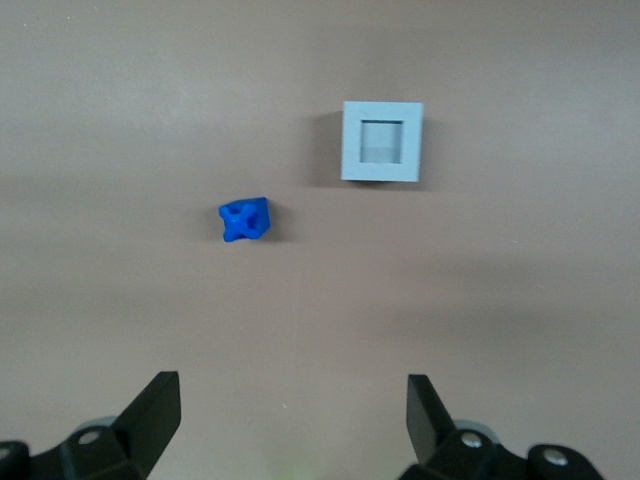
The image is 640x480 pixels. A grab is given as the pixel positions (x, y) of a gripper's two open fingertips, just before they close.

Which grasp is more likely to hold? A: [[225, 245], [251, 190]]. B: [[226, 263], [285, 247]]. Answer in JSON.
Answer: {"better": "A", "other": "misses"}

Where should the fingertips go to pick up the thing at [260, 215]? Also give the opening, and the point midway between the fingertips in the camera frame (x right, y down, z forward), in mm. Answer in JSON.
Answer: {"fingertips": [[213, 224], [274, 207]], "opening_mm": 82, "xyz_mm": [-103, -31, 492]}

